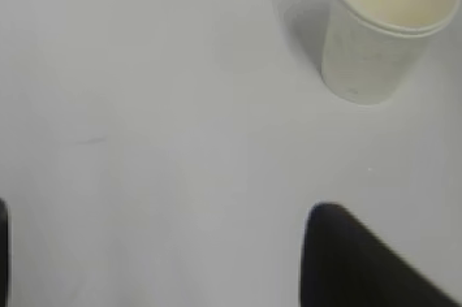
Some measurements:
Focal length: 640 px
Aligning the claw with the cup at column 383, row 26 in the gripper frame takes 12 centimeters right and 4 centimeters down.
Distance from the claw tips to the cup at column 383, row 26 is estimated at 27 centimeters.
